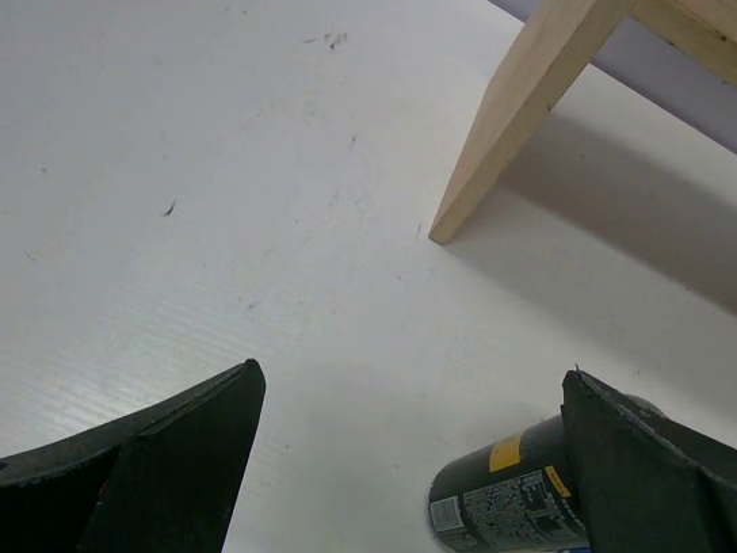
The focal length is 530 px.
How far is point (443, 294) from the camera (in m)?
0.379
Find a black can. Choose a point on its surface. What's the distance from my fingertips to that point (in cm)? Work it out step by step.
Where the fingertips would meet: pixel (410, 381), depth: about 14.9 cm
Black can: pixel (501, 500), depth: about 23.7 cm
Ahead = object depth - fingertip depth = 23.7 - 14.9 = 8.8 cm
Right of the fingertips: about 3.8 cm
Down from the fingertips: about 6.4 cm
Distance = sqrt(ahead^2 + right^2 + down^2) = sqrt(8.8^2 + 3.8^2 + 6.4^2) = 11.5 cm
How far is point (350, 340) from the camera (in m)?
0.338
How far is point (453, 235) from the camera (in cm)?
38.4
